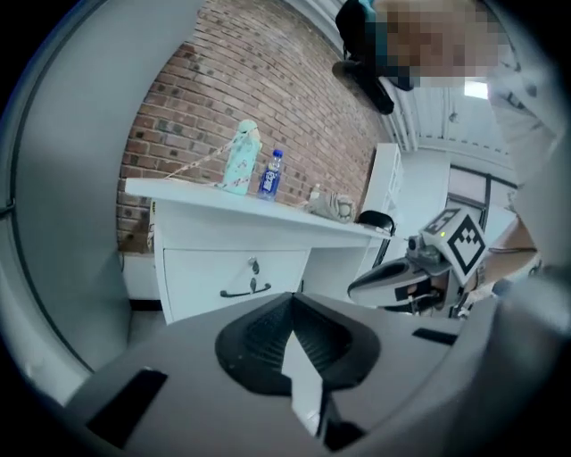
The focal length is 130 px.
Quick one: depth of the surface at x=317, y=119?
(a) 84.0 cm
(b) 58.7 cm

a

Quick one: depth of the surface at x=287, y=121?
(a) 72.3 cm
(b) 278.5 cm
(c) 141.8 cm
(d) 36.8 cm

a

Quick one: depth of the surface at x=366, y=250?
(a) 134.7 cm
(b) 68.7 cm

b

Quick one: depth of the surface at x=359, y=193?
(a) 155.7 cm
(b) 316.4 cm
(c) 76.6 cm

a

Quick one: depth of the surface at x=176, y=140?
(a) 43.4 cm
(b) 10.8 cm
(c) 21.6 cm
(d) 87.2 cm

a

